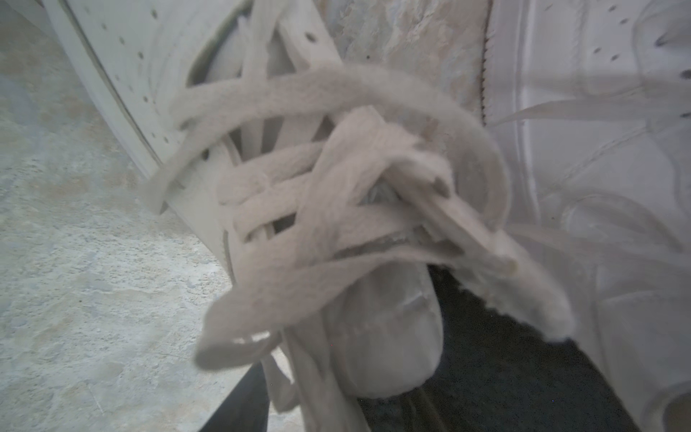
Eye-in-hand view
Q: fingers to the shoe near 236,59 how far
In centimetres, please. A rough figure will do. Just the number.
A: 10
